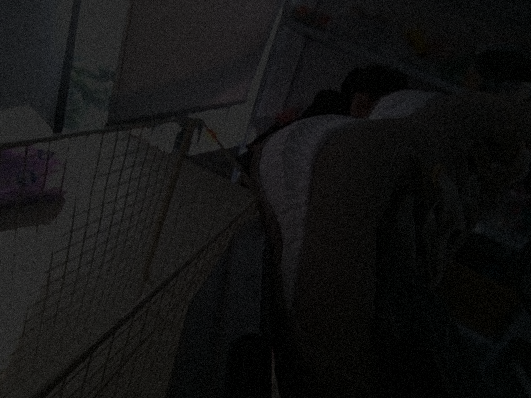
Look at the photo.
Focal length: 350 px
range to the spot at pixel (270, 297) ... 6 cm
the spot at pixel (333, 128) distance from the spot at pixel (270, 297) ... 4 cm
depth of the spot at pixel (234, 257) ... 7 cm
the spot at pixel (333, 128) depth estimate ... 8 cm
